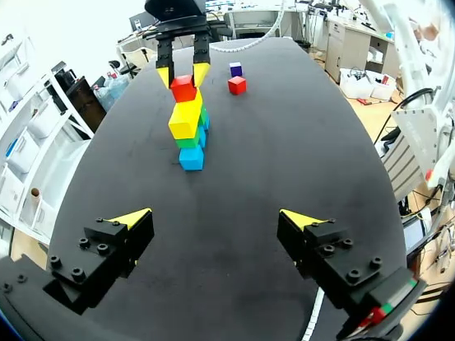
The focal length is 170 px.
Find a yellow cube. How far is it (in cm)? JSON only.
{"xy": [183, 122], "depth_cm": 22.1}
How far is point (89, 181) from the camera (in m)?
0.305
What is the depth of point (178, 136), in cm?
24.0
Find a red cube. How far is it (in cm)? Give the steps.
Pixel: (183, 91)
Edge pixels: (172, 91), (194, 86)
Size in the image = sqrt((194 - 172)^2 + (91 - 86)^2) = 23 px
True size: about 3.2 cm
Depth = focal length * true size / size in the image = 170 * 3.2 / 23 = 23.7 cm
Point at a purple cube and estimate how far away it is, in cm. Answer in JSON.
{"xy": [236, 71], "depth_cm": 43.8}
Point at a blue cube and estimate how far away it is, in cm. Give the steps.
Pixel: (191, 156)
Edge pixels: (191, 148), (191, 170)
Size in the image = 170 - 148 = 22 px
True size: about 3.4 cm
Depth = focal length * true size / size in the image = 170 * 3.4 / 22 = 26.3 cm
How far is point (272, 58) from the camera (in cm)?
50.4
